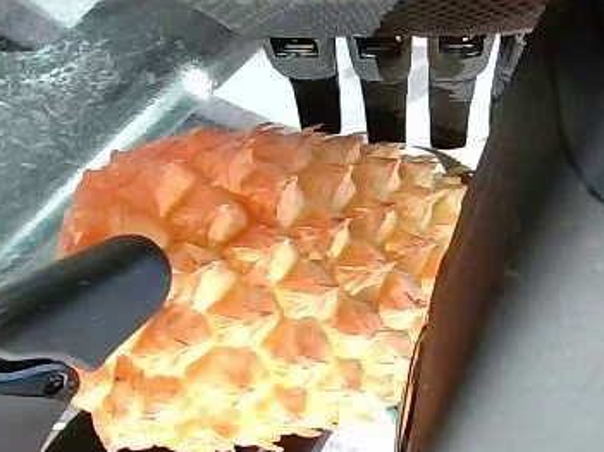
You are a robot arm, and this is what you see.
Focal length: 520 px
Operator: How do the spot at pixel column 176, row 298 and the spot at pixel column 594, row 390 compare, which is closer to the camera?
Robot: The spot at pixel column 594, row 390
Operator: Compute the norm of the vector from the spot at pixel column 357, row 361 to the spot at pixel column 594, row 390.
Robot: Roughly 6.9 cm
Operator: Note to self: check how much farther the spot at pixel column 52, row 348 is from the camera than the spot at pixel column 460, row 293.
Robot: Roughly 5.6 cm
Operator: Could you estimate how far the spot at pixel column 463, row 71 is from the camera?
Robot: Roughly 12.4 cm
